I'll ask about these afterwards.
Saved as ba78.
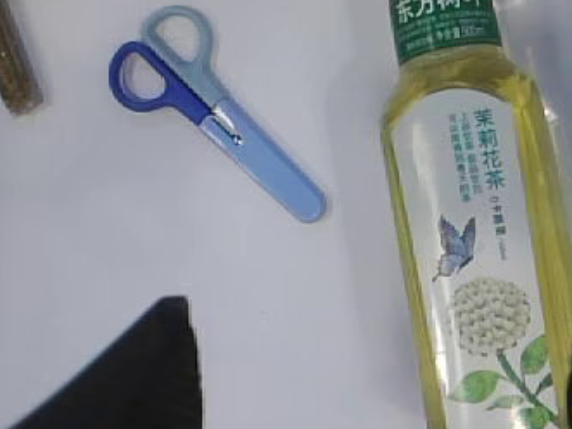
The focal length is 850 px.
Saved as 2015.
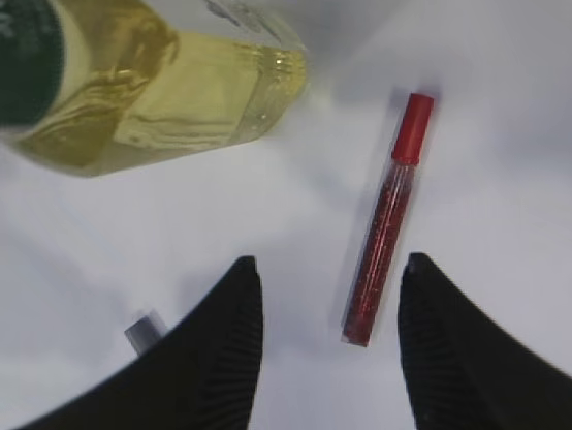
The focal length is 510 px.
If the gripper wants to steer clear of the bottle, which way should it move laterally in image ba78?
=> Left.
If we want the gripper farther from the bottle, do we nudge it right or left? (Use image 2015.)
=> Right.
